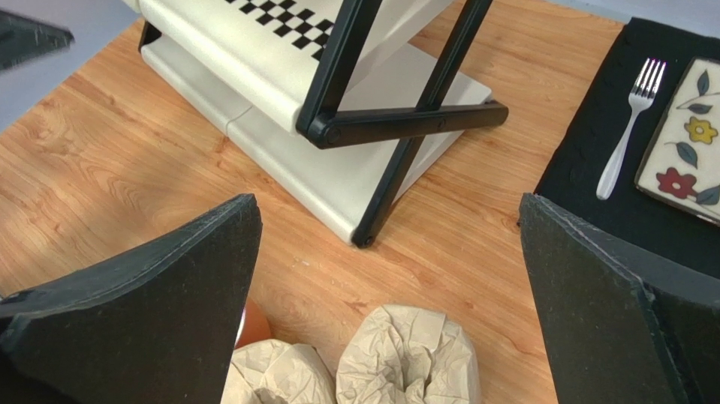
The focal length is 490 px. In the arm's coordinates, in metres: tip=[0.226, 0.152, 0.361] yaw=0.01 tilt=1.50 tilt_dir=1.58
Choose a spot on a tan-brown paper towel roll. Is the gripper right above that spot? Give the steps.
Tan-brown paper towel roll: at (408, 378)
Going straight down, the gripper lands at: (430, 363)
Error right in the picture ≈ -0.017 m
Error up in the picture ≈ -0.007 m
Picture right, in the arm's axes = (cos(yaw), sin(yaw)) = (cos(0.01), sin(0.01)) = (1.000, 0.010)
Picture up, in the arm's axes = (-sin(yaw), cos(yaw)) = (-0.010, 1.000)
Move = error right * picture right + error up * picture up = -0.017 * (1.000, 0.010) + (-0.007) * (-0.010, 1.000) = (-0.017, -0.007) m
Goal = tip + move = (0.226, 0.152) + (-0.017, -0.007) = (0.209, 0.145) m
Distance to move = sqrt((-0.017)^2 + (-0.007)^2) = 0.018 m
Lined up (within 0.02 m)? 0.018 < 0.02, so yes
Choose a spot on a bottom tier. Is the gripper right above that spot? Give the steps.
Bottom tier: at (327, 177)
Going straight down, the gripper lands at: (430, 363)
Error right in the picture ≈ -0.110 m
Error up in the picture ≈ 0.216 m
Picture right, in the arm's axes = (cos(yaw), sin(yaw)) = (cos(0.01), sin(0.01)) = (1.000, 0.010)
Picture up, in the arm's axes = (-sin(yaw), cos(yaw)) = (-0.010, 1.000)
Move = error right * picture right + error up * picture up = -0.110 * (1.000, 0.010) + 0.216 * (-0.010, 1.000) = (-0.112, 0.215) m
Goal = tip + move = (0.226, 0.152) + (-0.112, 0.215) = (0.114, 0.367) m
Distance to move = sqrt((-0.112)^2 + 0.215^2) = 0.242 m
Lined up (within 0.02 m)? 0.242 >= 0.02, so no
